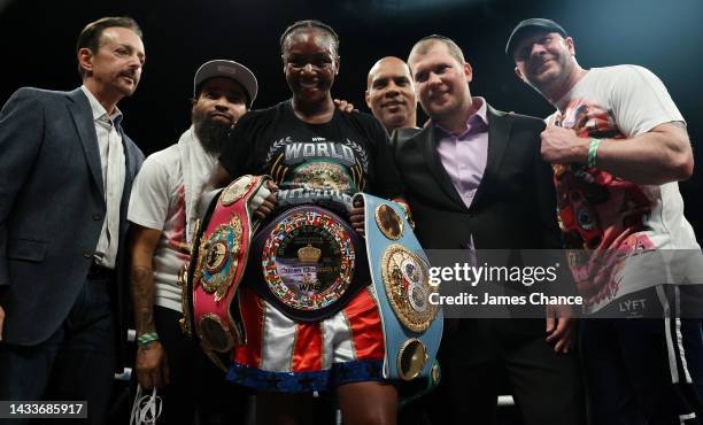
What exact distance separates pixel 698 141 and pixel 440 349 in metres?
1.37

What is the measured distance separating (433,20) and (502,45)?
1.05 feet

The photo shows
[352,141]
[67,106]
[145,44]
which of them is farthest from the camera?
[145,44]

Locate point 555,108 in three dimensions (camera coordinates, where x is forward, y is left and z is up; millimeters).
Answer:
(2264, -808, 412)

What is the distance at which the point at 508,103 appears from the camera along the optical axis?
2516 millimetres

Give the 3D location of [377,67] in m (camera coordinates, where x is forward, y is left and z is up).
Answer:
(2.62, -0.12, 0.67)

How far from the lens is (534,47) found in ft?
7.01

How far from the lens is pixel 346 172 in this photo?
5.28 ft

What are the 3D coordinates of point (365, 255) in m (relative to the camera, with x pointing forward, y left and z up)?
(1.52, -0.04, -0.11)

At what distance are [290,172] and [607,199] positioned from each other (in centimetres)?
109

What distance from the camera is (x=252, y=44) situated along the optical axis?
2.57 metres

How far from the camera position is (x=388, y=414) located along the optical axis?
1.37 meters

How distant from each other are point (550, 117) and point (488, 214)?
554mm

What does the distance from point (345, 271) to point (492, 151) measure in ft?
2.45

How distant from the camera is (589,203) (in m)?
1.96

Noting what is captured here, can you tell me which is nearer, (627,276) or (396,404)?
(396,404)

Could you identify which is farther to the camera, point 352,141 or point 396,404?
point 352,141

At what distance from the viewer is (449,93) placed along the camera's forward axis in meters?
2.00

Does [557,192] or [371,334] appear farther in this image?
[557,192]

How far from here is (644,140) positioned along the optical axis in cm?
187

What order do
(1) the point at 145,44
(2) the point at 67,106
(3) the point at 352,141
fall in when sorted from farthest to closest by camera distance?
(1) the point at 145,44
(2) the point at 67,106
(3) the point at 352,141

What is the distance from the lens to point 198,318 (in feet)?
4.90

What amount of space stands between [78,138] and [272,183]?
0.83 meters
